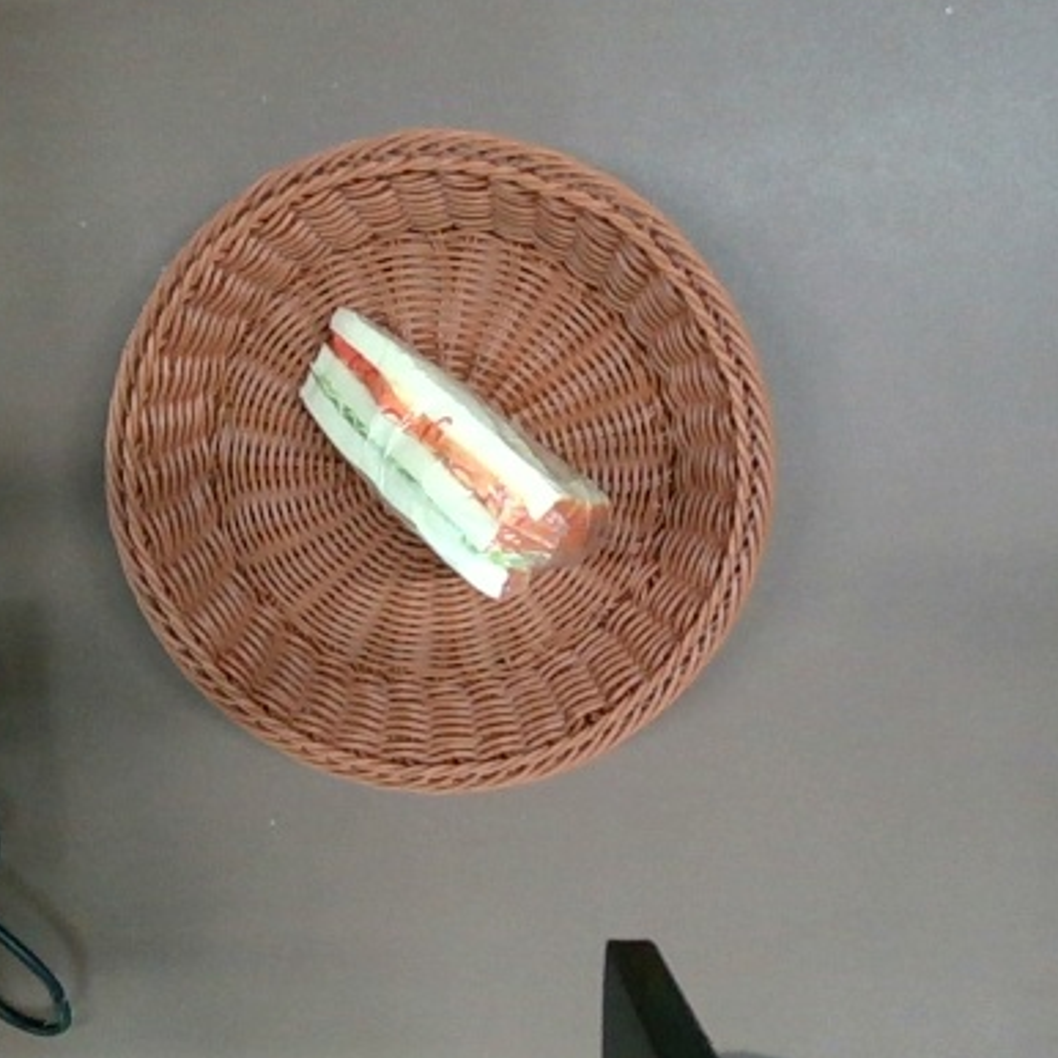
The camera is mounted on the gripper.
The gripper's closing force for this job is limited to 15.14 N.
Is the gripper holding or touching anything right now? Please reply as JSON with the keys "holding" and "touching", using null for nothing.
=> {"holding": null, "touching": null}
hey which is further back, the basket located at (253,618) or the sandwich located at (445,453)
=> basket
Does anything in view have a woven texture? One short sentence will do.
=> Yes, something in view is woven.
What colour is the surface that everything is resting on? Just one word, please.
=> Grey
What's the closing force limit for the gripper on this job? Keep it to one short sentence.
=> The closing force limit is 15.14 N.
